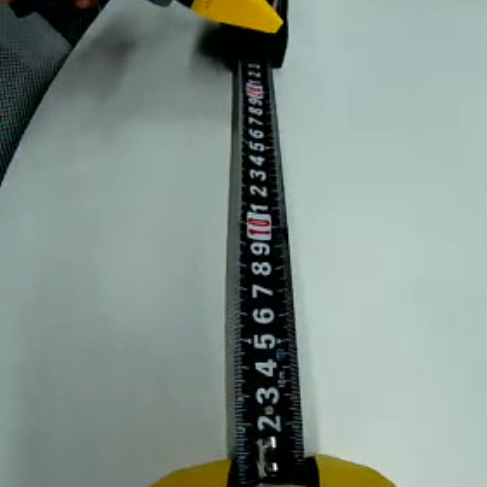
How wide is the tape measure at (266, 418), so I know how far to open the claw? 2.1cm
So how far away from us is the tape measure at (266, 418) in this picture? 11.2cm
